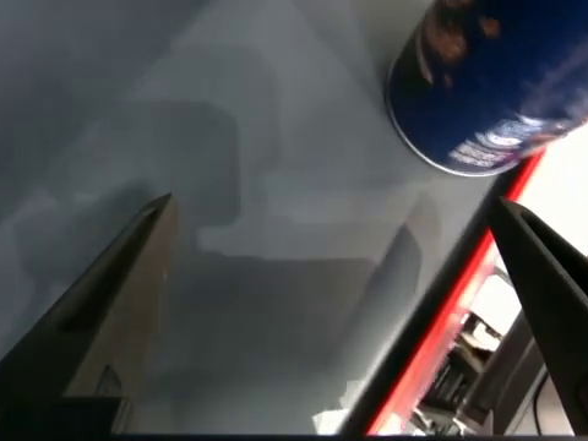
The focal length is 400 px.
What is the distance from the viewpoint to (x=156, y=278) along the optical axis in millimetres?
113

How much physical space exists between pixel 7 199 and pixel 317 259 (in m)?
0.11

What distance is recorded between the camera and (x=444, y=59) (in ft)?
0.41

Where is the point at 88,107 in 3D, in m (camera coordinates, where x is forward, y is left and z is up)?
(0.153, 0.076, 0.042)

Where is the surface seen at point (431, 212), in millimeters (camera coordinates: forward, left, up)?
(157, -54, 3)

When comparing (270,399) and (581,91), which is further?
(270,399)

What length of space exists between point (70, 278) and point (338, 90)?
0.12 m

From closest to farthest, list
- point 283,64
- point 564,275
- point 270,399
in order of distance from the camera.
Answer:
point 564,275 < point 270,399 < point 283,64

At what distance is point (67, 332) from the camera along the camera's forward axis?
0.271ft

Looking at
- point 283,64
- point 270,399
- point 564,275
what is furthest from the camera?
point 283,64

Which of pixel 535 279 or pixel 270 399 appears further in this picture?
pixel 270 399

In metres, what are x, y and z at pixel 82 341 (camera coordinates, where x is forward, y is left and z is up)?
(0.080, 0.042, -0.024)

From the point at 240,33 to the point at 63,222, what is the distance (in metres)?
0.10

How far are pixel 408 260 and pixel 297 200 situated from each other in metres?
0.05

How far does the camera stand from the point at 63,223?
0.14 metres

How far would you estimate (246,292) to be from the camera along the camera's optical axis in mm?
145

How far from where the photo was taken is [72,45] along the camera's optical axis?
0.513 ft

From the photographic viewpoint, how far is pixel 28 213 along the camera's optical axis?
0.14 meters

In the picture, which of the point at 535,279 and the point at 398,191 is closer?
the point at 535,279

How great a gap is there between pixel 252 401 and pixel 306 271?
48 millimetres

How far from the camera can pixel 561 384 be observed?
9.3 cm

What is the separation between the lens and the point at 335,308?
14.7 centimetres

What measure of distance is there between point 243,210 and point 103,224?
4.9 cm
